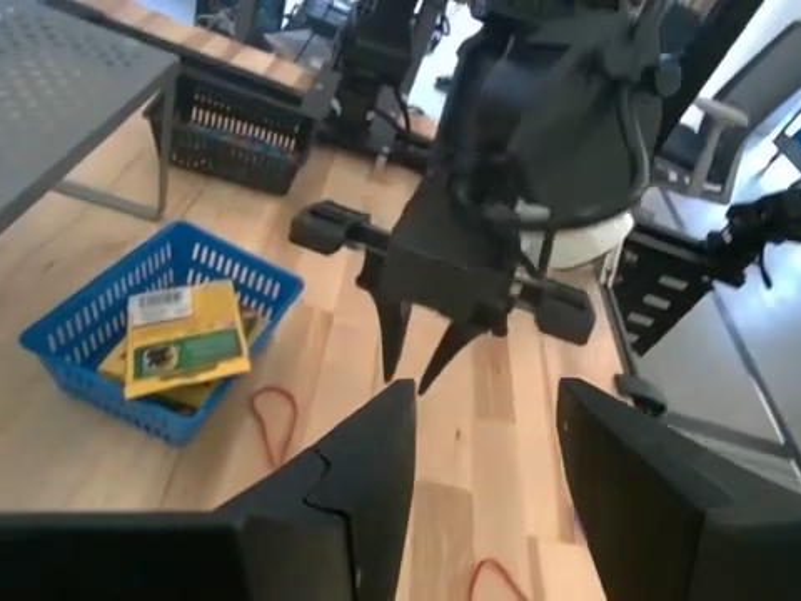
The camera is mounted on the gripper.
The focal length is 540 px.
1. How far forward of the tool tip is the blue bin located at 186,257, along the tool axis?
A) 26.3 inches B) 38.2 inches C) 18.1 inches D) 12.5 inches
D) 12.5 inches
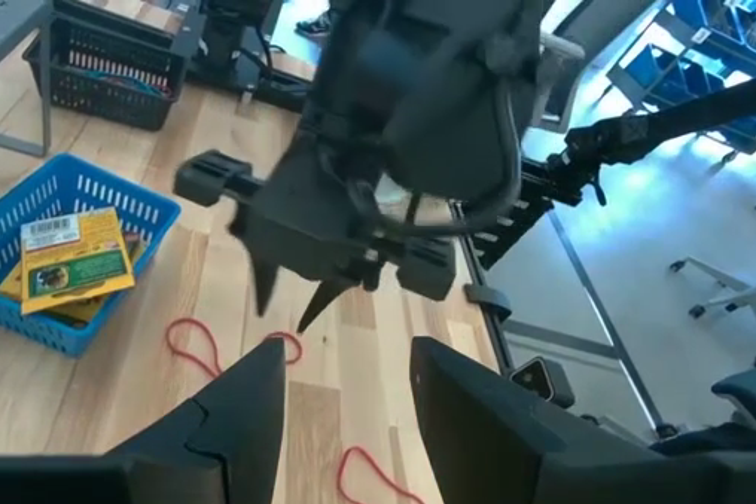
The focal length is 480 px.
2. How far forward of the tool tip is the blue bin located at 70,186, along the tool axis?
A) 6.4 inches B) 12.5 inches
B) 12.5 inches
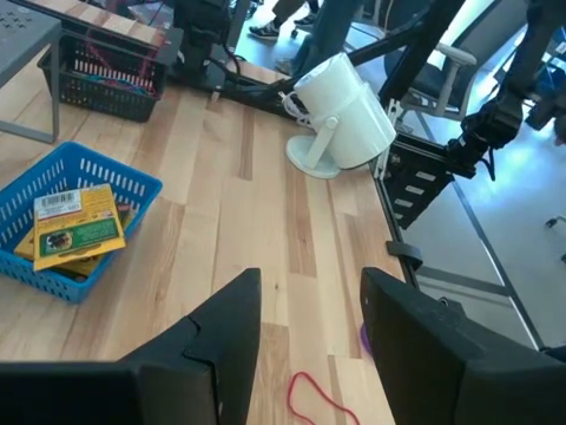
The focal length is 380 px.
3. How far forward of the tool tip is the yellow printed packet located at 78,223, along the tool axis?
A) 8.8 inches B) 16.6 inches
A) 8.8 inches
